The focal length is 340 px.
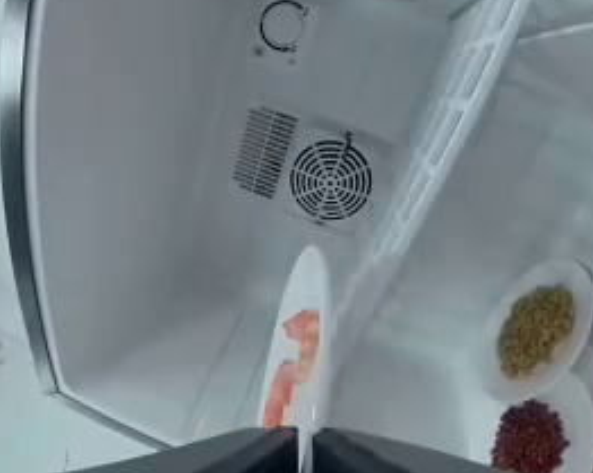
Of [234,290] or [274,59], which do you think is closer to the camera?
[274,59]

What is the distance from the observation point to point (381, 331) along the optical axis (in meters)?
0.41

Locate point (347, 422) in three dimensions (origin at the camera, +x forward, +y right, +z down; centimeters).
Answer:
(29.8, 4.9, 17.8)

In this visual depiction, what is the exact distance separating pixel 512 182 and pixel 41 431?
1739 mm

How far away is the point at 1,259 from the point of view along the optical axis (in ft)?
4.71

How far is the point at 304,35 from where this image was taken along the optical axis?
287mm

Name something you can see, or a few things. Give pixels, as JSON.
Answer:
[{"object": "plate", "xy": [302, 342]}]

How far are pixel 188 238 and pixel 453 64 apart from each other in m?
0.30

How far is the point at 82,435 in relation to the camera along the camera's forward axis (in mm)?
1159

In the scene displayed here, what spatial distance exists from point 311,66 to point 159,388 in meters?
0.32

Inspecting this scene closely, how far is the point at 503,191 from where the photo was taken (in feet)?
1.02

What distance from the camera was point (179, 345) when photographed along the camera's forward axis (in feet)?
1.05

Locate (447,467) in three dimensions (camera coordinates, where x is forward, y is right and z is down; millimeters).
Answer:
(72, 39, 59)

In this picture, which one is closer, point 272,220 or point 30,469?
point 272,220

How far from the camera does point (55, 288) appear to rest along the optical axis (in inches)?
7.72

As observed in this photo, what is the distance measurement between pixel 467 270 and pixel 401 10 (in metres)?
0.27

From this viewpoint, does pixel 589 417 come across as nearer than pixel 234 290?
Yes

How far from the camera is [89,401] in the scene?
0.24 m
